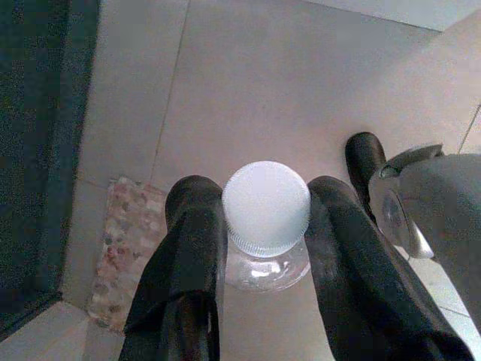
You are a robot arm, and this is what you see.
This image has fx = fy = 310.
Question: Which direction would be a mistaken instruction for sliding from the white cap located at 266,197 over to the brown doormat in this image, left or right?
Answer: Right.

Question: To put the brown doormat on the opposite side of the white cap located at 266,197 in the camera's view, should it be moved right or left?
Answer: Right.

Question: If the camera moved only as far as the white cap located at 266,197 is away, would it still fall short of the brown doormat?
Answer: Yes.

